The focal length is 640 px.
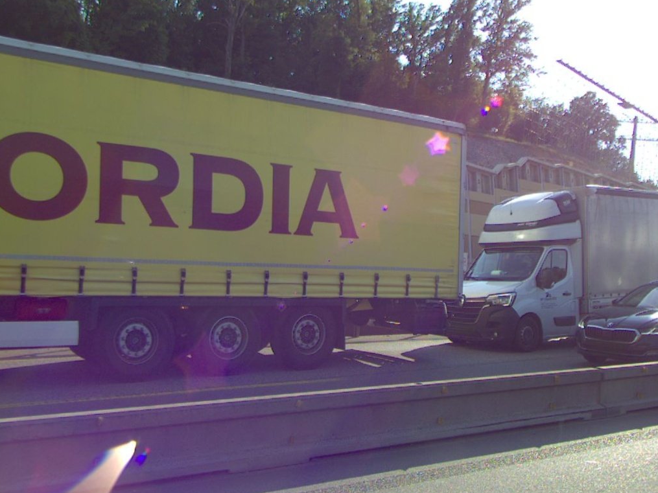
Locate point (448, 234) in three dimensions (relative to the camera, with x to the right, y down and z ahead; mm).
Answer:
(2054, -201, 11103)

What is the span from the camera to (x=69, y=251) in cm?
774

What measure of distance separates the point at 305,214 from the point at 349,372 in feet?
7.63

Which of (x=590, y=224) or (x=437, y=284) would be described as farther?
(x=590, y=224)

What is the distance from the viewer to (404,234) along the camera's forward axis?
34.7ft

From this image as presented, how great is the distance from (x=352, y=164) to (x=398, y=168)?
0.92 m

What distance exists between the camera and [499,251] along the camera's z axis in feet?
45.3

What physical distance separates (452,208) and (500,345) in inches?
122

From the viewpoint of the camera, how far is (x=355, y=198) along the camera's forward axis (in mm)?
10074

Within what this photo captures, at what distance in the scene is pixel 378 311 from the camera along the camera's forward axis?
12.4 meters

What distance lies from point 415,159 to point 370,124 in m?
1.01

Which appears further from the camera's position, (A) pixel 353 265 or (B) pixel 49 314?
(A) pixel 353 265

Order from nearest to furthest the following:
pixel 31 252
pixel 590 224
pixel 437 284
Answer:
pixel 31 252
pixel 437 284
pixel 590 224

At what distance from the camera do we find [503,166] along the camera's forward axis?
77549mm

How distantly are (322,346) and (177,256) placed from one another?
2.61m

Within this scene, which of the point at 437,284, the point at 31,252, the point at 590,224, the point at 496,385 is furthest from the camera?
the point at 590,224

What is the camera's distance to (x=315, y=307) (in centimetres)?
965

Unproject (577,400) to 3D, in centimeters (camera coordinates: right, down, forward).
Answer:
(260, 155, 671)

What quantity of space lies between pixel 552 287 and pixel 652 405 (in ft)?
19.4

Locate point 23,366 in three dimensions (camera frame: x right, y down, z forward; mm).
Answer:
(-4308, 1627, 8841)

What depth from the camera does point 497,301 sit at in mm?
12355

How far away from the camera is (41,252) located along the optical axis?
755 centimetres

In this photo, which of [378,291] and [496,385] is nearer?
[496,385]
